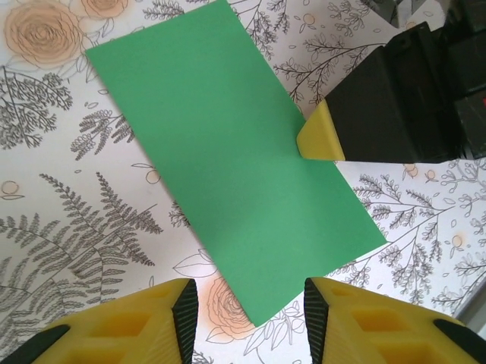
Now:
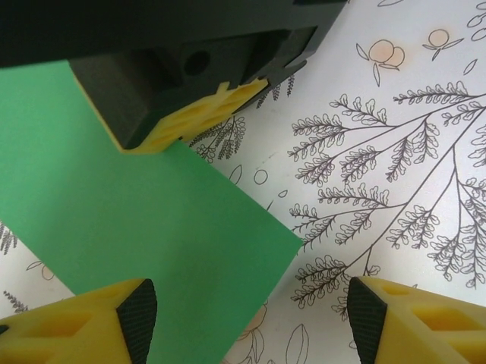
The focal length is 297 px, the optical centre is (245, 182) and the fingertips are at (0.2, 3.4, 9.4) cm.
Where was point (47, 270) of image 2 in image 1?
[153, 175]
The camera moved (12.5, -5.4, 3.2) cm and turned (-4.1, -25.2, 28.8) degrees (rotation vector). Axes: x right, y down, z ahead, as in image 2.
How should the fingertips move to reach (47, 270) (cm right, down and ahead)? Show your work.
In image 1: (153, 175)
Lens distortion: small
With the camera's turn undone = (153, 175) rotated by (4.1, 25.2, -28.8) degrees = (284, 167)
Parallax in x = 284 − 47 = 237 px
Pixels from centre = 284 − 245 = 39 px
Depth = (focal length × move right − pixels from centre × move ahead) / parallax = (297 × 12.5 − 39 × 3.2) / 237 = (3712.5 − 124.8) / 237 = 3587.7 / 237 = 15.1 cm
Right of the camera = (x − centre x) × depth / focal length = (47 − 245) × 15.1 / 297 = -10.1 cm
Down from the camera = (y − centre y) × depth / focal length = (270 − 182) × 15.1 / 297 = 4.5 cm
From the fingertips = (right, down, depth) − fingertips = (-10.1, 4.5, 15.1) − (0.2, 3.4, 9.4) = (-10.3, 1.1, 5.7) cm
If I closed now, would that point be between the fingertips? no
